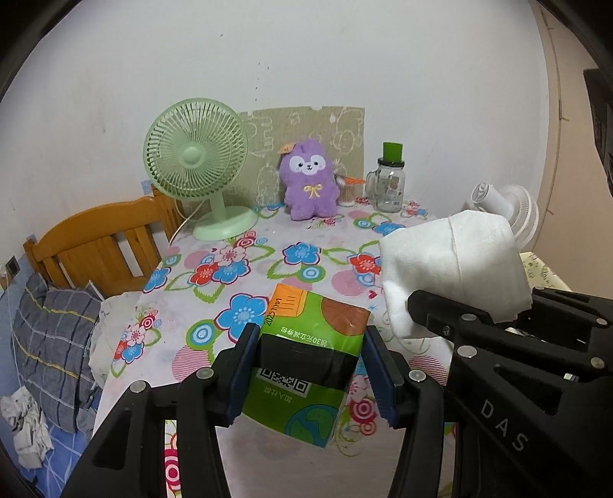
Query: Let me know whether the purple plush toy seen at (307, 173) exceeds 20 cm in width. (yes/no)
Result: no
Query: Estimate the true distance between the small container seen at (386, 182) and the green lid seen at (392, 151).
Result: Going straight from the small container seen at (386, 182) to the green lid seen at (392, 151) covers 8.6 cm.
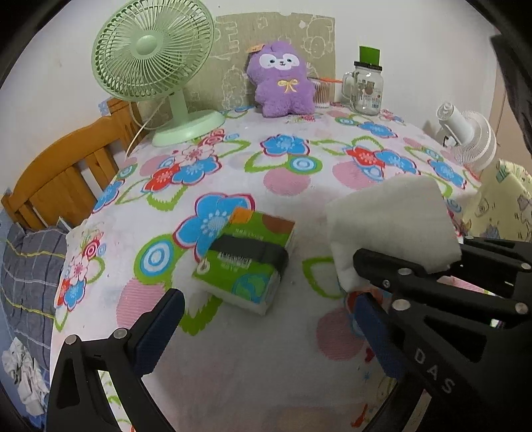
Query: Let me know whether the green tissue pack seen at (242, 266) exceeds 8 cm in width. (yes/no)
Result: no
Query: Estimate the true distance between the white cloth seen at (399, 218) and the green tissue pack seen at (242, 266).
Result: Going straight from the white cloth seen at (399, 218) to the green tissue pack seen at (242, 266) covers 10.0 cm.
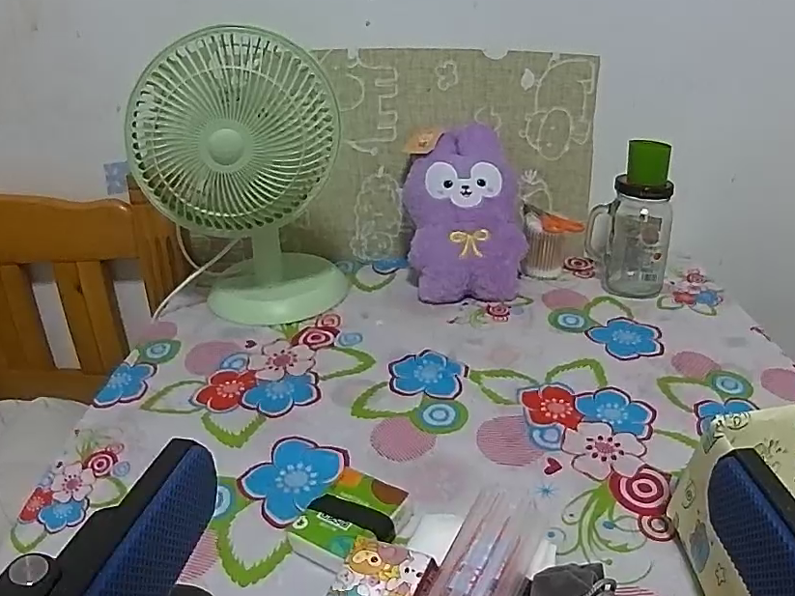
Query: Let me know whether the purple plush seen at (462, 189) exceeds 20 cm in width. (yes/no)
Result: no
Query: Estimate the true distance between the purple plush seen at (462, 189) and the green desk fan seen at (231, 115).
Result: Going straight from the purple plush seen at (462, 189) to the green desk fan seen at (231, 115) covers 28.7 cm.
